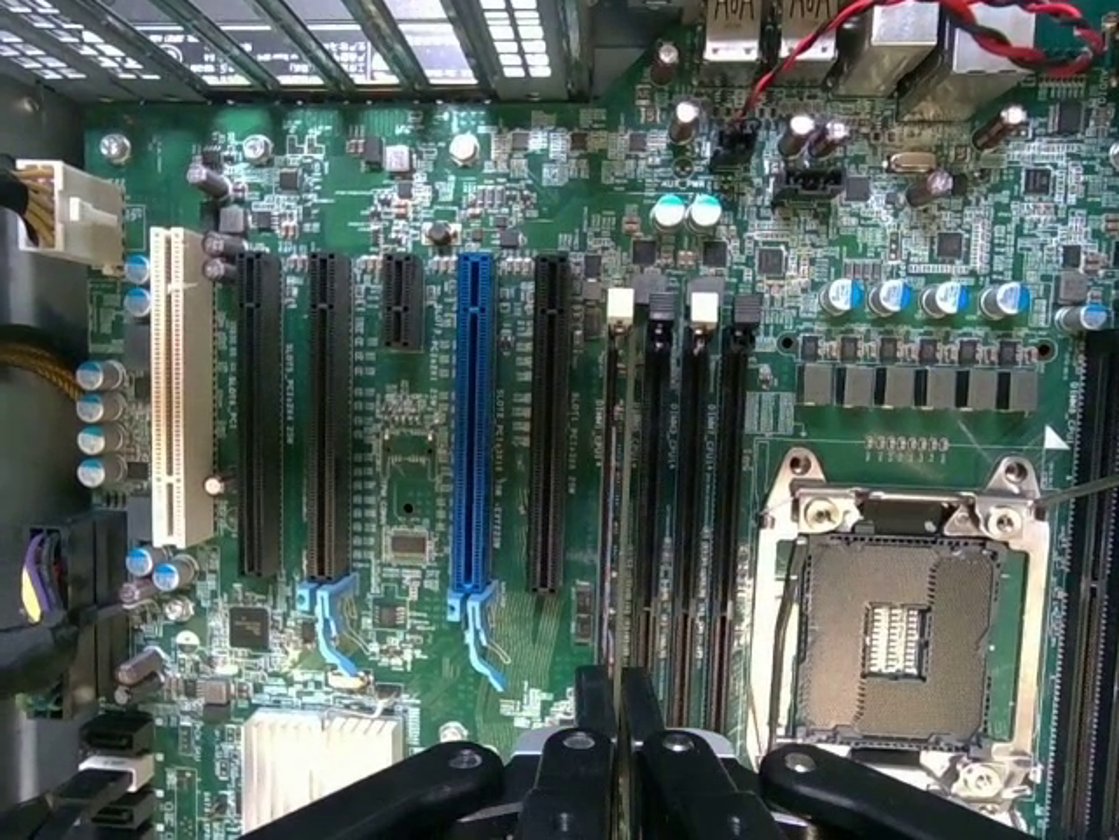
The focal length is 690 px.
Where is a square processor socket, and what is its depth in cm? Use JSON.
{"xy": [896, 611], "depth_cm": 18.6}
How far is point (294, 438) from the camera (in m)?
0.196
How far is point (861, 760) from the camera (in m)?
0.189
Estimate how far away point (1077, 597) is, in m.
0.181
